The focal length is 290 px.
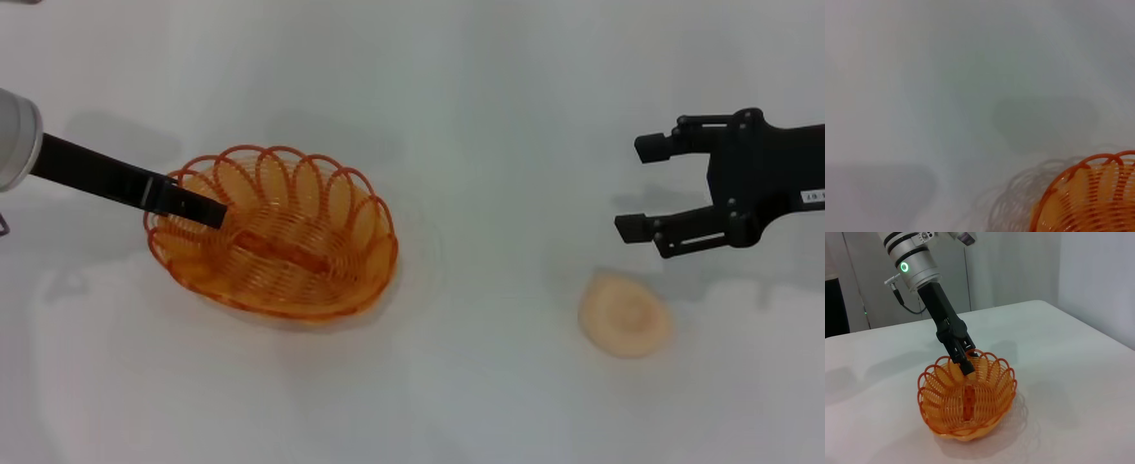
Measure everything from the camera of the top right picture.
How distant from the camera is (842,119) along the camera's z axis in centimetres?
26.7

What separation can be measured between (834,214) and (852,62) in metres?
0.146

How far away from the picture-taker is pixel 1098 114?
12.41 inches

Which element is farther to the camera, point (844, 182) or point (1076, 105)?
point (1076, 105)

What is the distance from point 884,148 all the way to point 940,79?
8.8 cm

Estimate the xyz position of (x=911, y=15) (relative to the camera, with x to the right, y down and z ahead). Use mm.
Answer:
(-73, -115, 333)

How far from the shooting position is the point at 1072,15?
0.373m

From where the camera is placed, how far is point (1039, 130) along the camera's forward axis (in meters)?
0.294

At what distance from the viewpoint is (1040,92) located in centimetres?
31.0

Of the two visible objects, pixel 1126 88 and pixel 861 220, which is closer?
pixel 861 220

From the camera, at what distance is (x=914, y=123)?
27.7cm

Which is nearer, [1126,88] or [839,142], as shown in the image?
[839,142]

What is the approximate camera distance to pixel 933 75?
0.302m

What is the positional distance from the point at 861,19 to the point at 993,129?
18.5cm

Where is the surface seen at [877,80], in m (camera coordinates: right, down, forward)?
(-0.097, -0.036, 0.290)

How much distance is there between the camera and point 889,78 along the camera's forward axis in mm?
294

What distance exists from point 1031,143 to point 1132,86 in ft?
0.502

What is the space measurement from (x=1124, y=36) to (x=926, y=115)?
27.3 centimetres

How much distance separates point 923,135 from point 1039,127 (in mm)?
114

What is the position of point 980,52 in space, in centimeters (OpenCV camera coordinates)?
(0.4, -7.1, 32.3)

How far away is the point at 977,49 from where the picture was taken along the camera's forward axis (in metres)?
0.324
